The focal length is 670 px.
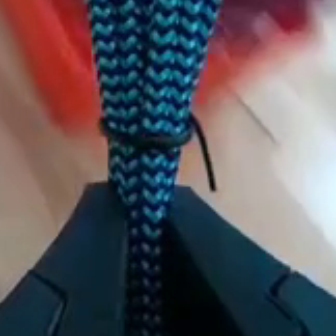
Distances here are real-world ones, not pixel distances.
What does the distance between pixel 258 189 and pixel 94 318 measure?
0.771ft

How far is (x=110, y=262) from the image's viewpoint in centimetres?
8.0

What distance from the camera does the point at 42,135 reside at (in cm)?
27.2

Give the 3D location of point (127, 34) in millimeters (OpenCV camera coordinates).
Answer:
(-5, -17, 87)

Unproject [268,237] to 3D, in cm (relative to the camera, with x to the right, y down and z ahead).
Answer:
(4.0, 2.8, 28.7)

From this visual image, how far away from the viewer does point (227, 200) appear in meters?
0.29

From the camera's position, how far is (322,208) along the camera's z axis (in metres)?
0.30

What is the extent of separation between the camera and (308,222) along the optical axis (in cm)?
29.8

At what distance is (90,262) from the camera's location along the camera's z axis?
7.9 cm

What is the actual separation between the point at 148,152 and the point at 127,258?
0.01m

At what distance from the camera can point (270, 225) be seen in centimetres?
29.0

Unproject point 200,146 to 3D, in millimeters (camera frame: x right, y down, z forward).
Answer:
(13, -10, 298)

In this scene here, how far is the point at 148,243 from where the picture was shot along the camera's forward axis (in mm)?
94

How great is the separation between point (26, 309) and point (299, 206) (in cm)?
24.4

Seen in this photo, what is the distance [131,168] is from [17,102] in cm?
19.4

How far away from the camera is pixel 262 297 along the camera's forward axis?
0.07 metres

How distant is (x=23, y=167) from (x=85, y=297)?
198mm

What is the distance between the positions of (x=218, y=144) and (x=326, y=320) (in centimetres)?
23.5
